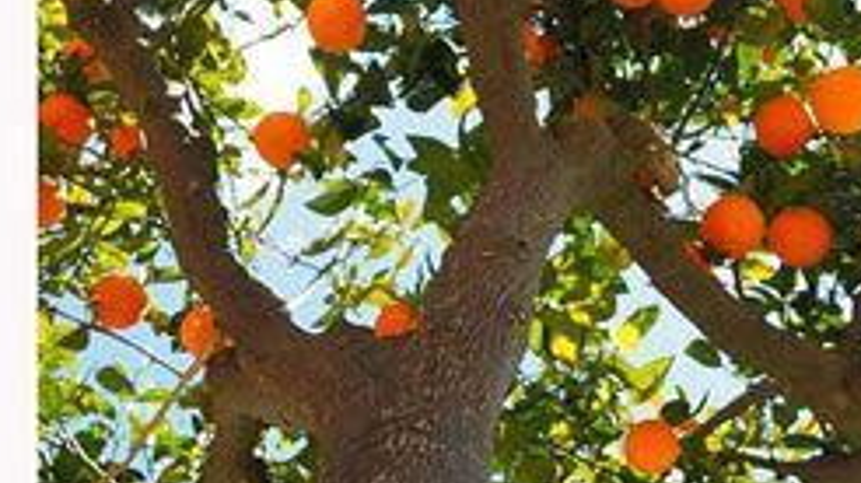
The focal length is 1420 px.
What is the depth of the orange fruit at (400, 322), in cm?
284.6
